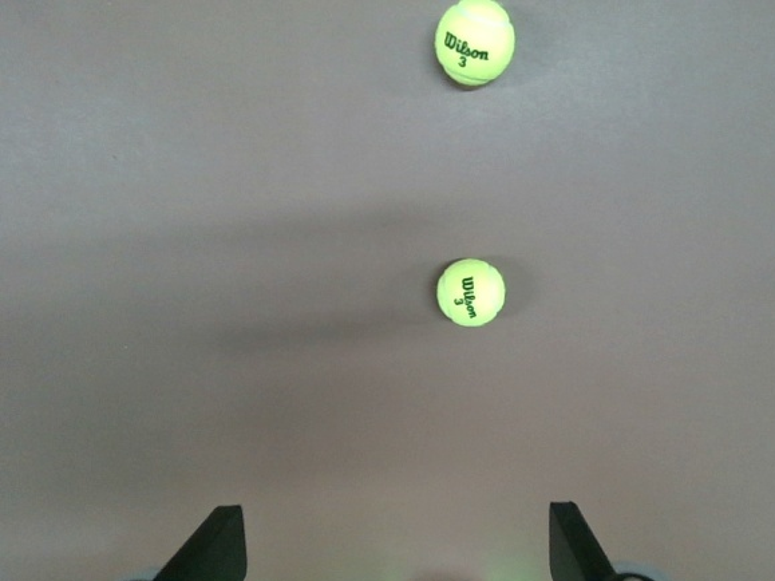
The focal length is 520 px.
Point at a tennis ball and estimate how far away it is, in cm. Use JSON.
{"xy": [474, 39], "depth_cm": 43.3}
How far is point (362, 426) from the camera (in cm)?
62.6
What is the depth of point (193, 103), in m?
0.508
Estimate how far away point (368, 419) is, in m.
0.622
